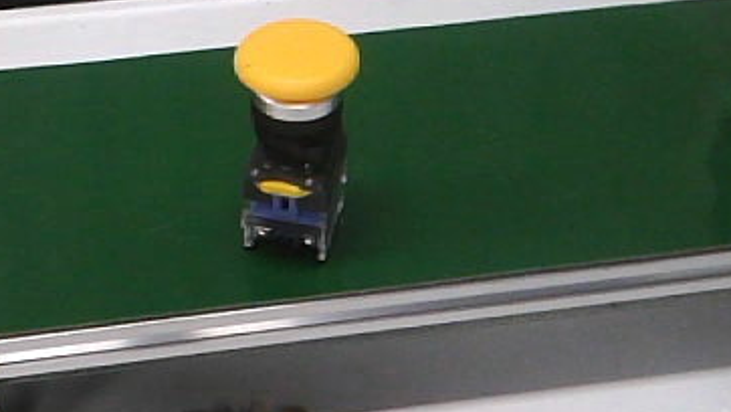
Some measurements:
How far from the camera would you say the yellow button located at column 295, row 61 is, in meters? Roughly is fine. 0.30 meters
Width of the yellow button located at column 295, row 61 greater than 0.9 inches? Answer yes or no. yes
